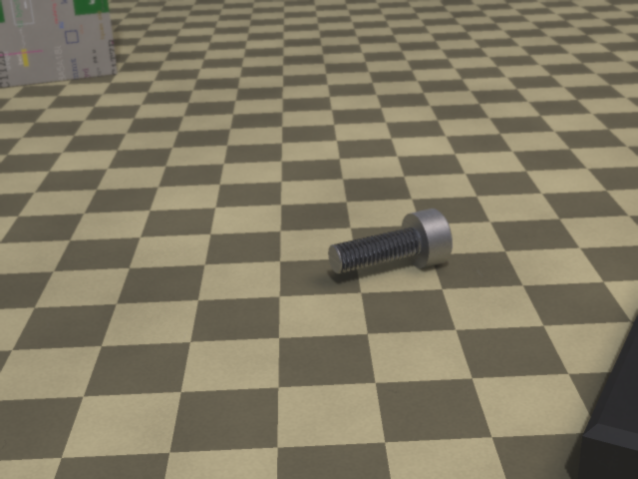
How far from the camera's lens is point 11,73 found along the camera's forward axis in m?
0.442

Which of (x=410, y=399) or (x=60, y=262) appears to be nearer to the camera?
(x=410, y=399)

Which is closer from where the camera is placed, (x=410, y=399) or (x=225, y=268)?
(x=410, y=399)

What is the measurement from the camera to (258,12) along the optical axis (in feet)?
1.983

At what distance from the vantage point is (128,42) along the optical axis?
53.2 cm

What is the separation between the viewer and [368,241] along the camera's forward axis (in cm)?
23.9

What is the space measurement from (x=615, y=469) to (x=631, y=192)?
15.4cm

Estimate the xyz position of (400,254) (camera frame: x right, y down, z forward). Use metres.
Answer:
(0.022, 0.004, 0.243)

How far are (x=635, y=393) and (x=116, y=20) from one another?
19.64 inches

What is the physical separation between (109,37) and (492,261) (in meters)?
0.273

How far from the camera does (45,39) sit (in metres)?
0.441

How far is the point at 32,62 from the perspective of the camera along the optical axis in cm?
44.3

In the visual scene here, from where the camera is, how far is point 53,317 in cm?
23.0

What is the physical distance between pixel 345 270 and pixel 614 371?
0.267ft

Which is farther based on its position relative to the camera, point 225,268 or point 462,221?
point 462,221

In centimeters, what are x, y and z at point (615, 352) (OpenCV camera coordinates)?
(6.7, 2.6, 20.6)

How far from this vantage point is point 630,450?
156mm
